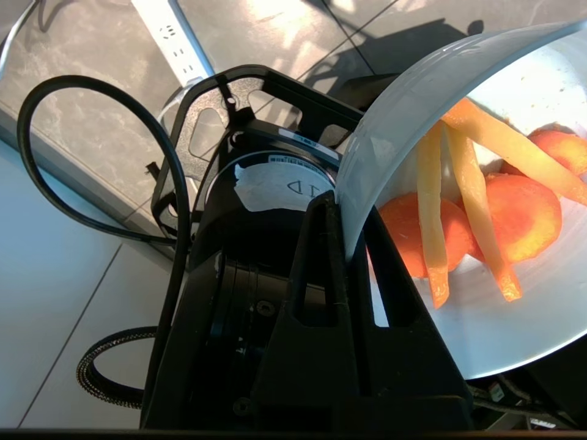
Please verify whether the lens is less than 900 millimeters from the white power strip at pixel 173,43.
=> Yes.
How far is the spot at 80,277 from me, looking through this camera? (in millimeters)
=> Approximately 791 millimeters.
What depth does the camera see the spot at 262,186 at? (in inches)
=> Approximately 8.2 inches.
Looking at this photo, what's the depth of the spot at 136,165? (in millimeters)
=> Approximately 893 millimeters.
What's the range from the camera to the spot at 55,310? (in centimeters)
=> Approximately 71.8 centimeters.
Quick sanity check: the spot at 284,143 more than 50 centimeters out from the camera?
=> No.
